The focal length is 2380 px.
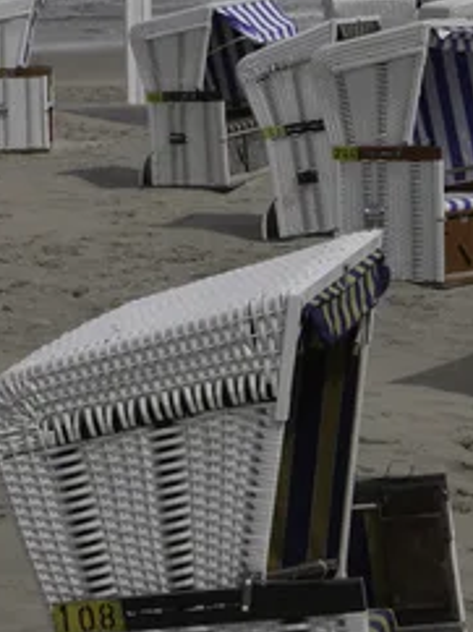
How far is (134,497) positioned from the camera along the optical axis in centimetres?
438

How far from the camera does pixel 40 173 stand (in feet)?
52.9

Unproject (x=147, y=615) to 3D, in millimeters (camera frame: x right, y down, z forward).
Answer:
(-163, 549, 4402)

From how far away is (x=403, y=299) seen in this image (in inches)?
449

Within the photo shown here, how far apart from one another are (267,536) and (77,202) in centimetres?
1051

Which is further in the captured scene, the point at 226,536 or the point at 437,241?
the point at 437,241

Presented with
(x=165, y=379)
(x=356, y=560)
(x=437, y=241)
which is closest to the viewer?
(x=165, y=379)

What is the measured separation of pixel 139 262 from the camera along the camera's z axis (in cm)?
1262

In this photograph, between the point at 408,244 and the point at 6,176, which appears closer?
the point at 408,244

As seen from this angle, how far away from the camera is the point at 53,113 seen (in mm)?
19407

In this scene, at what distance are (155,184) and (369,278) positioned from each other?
10.4 m

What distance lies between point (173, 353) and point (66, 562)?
1.48 ft

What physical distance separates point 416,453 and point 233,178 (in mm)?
7108

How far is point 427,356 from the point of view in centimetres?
1023

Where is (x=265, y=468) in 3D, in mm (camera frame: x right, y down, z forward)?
(52, 277, 4332)

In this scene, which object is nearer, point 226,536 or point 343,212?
point 226,536

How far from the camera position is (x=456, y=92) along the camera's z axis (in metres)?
12.4

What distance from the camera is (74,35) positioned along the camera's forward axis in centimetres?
2908

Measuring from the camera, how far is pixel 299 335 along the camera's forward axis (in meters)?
4.39

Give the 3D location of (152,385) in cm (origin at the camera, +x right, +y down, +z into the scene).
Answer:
(-15, 12, 431)

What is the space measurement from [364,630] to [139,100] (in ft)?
53.2

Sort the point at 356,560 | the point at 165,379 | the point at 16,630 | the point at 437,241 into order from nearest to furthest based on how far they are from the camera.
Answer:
the point at 165,379, the point at 356,560, the point at 16,630, the point at 437,241

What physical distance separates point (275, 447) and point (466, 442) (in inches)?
167
